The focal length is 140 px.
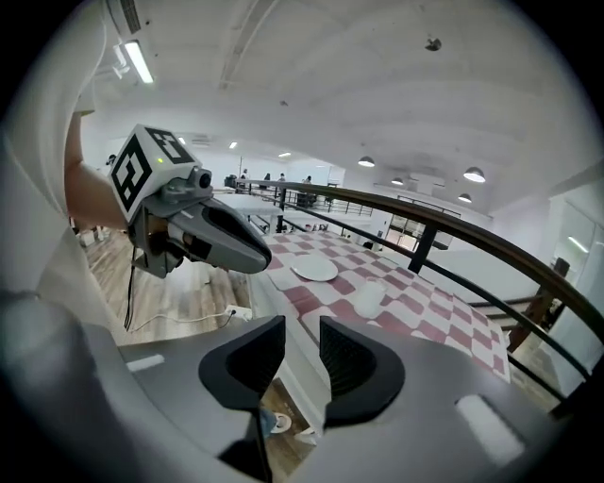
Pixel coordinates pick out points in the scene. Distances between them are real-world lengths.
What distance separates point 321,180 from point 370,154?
7.164 ft

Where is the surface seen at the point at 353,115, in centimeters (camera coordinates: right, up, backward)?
(135.2, 341.3, -288.1)

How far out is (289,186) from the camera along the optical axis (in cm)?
134.9

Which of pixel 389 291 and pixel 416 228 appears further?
pixel 416 228

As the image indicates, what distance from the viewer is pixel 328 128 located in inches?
131.80

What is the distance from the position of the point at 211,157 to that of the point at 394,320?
6.279 m

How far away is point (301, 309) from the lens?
0.285m

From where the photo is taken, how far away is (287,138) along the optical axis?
323.4cm

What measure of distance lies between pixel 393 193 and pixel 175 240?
669.0cm

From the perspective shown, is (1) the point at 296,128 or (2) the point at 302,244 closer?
(2) the point at 302,244

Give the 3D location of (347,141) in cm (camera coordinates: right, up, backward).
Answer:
(145.2, 330.6, -384.7)

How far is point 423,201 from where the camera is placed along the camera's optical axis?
4.347 metres

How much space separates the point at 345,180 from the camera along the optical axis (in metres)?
5.134

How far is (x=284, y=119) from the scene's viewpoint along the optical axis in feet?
9.267

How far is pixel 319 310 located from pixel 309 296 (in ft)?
0.150

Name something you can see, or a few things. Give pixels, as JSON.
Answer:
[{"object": "white rail", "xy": [282, 364]}]

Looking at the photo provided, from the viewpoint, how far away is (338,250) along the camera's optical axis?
633mm
